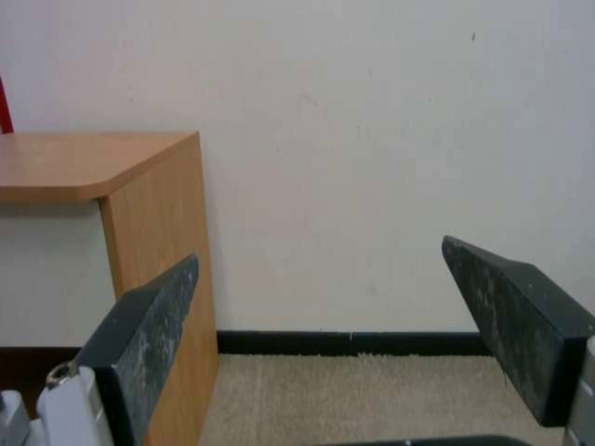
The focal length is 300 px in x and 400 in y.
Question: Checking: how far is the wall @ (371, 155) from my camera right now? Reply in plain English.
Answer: The distance from the camera to the wall @ (371, 155) is 26 in.

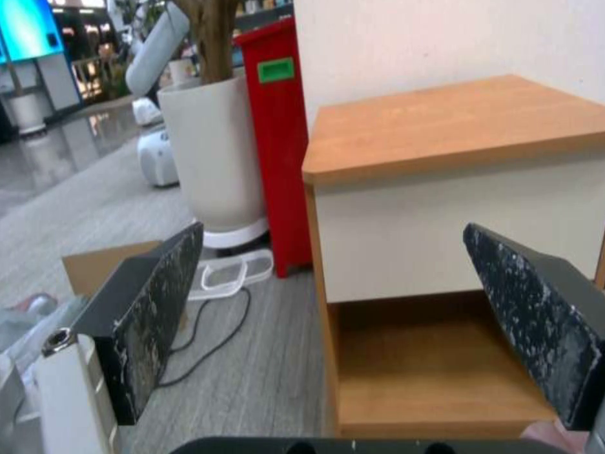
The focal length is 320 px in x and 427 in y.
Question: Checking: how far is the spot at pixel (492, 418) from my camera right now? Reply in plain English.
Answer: The distance from the camera to the spot at pixel (492, 418) is 21 in.

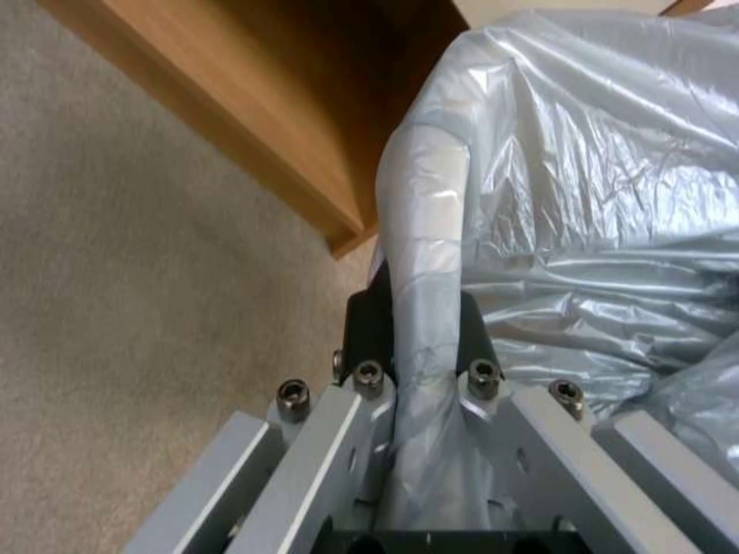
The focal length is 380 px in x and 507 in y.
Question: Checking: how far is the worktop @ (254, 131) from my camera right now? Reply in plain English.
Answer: The distance from the camera to the worktop @ (254, 131) is 15 in.

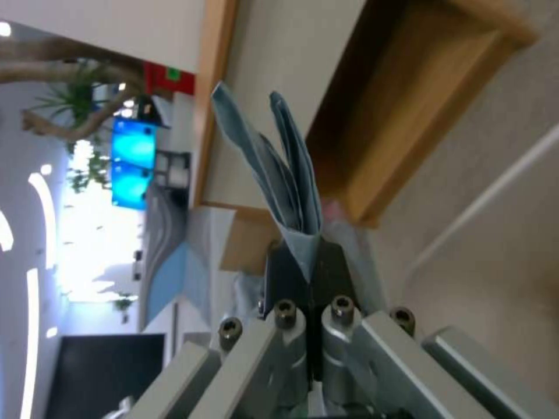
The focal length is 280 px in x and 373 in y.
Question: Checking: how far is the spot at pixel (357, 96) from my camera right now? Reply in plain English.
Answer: The distance from the camera to the spot at pixel (357, 96) is 27 in.

